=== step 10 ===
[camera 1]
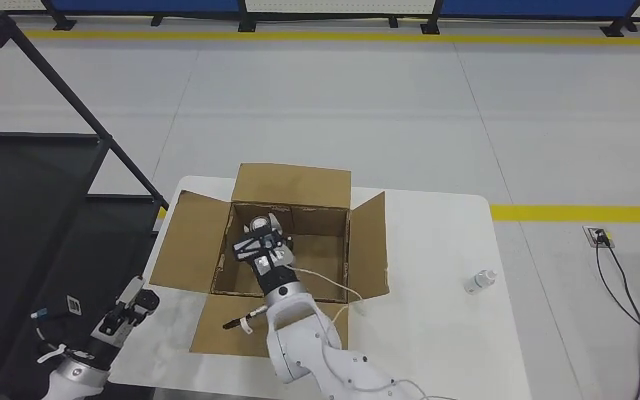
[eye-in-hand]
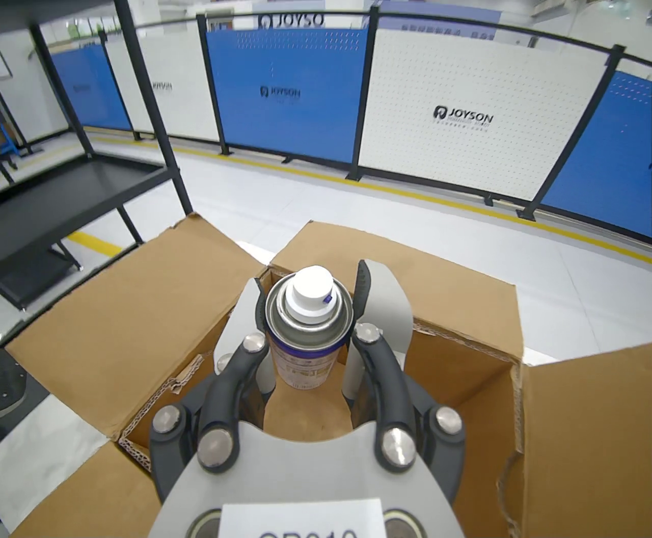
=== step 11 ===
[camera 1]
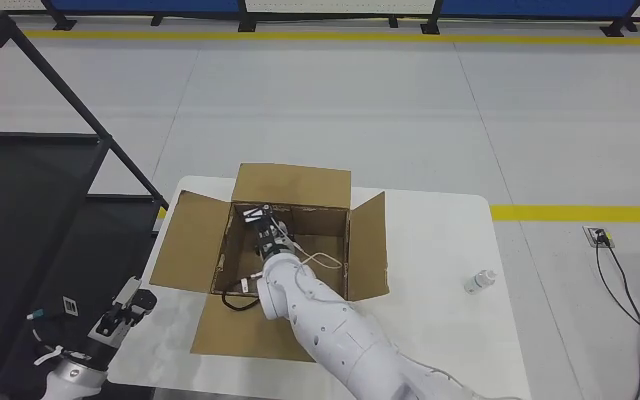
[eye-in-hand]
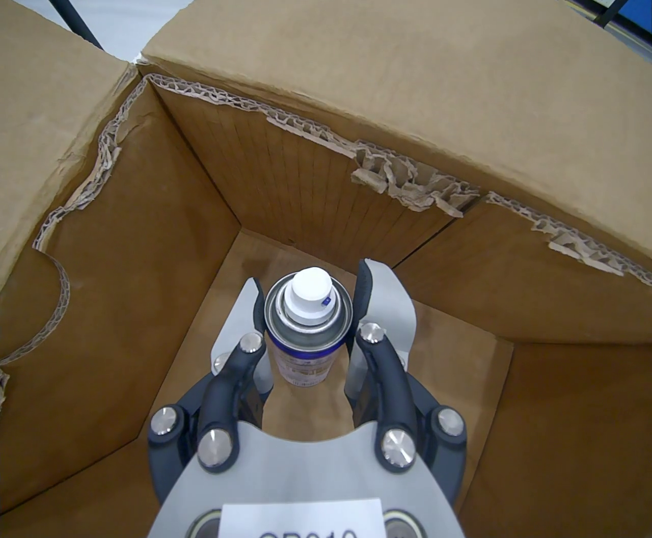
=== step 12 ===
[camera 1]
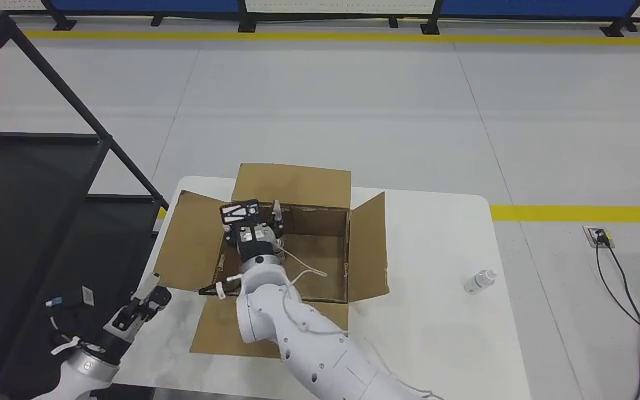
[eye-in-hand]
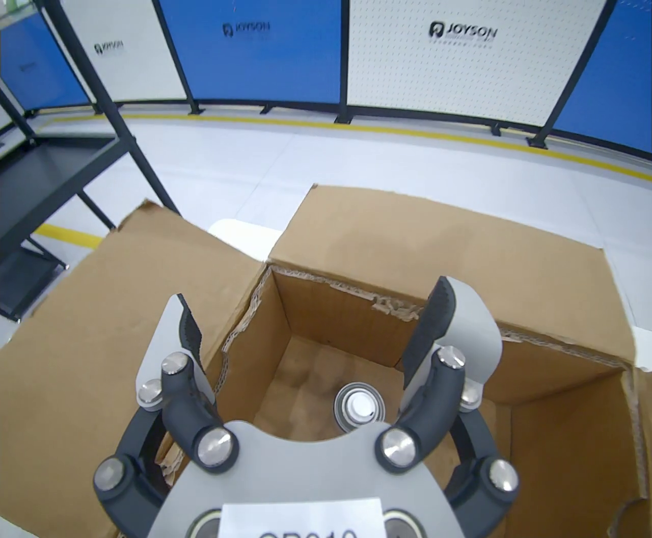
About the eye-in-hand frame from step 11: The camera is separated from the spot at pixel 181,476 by 0.06 meters.
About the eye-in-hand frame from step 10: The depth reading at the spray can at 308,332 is 0.10 meters.
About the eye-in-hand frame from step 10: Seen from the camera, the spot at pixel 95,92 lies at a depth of 2.55 meters.
